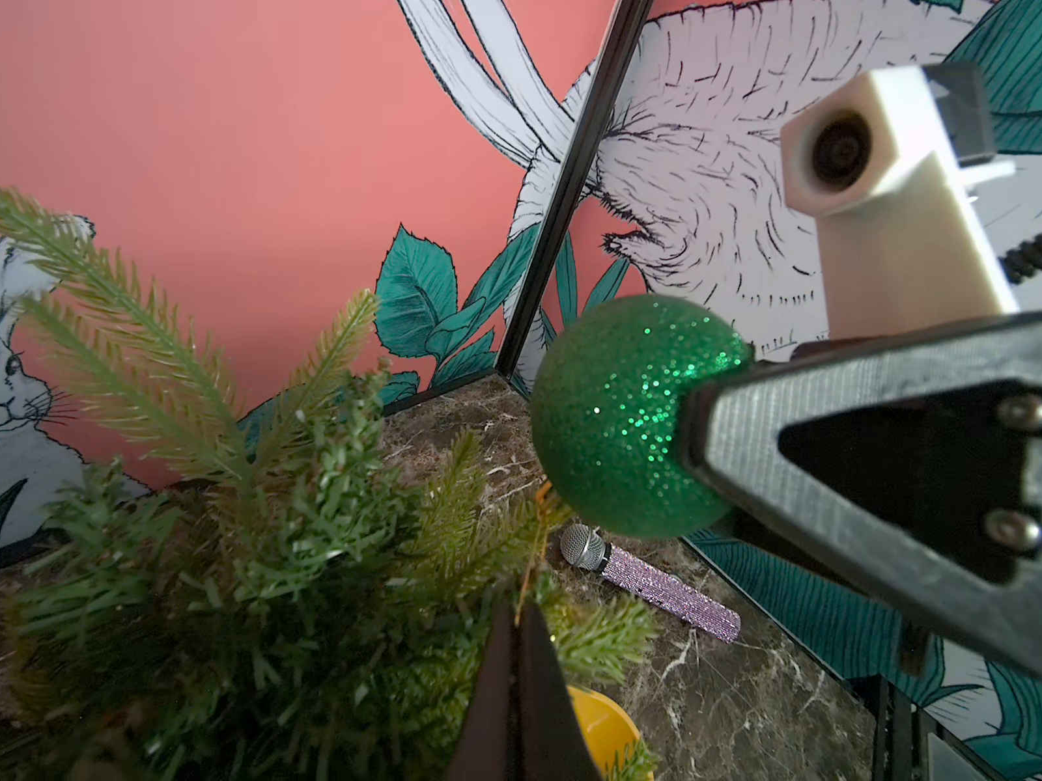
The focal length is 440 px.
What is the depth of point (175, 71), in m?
0.324
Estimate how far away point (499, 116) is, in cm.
56.8
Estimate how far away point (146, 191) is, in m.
0.347
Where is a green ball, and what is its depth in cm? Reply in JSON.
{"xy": [620, 416], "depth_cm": 8.4}
